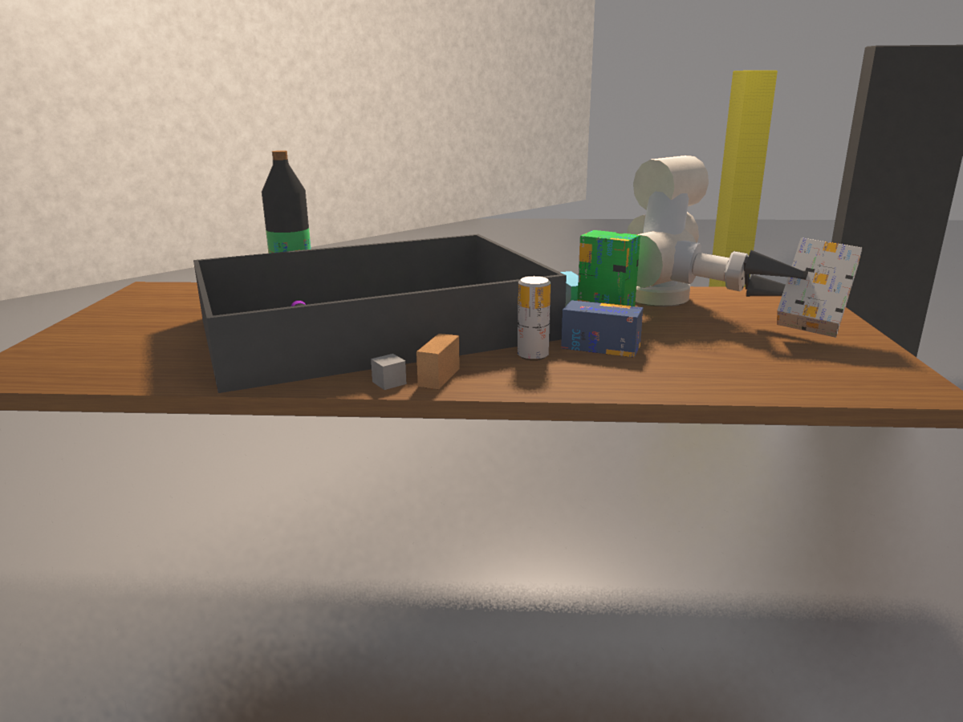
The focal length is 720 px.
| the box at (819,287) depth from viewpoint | 1.2 meters |
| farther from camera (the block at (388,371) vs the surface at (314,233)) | the surface at (314,233) |
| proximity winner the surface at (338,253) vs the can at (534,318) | the can at (534,318) |
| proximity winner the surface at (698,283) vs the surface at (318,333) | the surface at (318,333) |
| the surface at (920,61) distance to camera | 2.2 meters |
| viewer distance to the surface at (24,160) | 3.7 meters |
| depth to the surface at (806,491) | 2.0 meters |
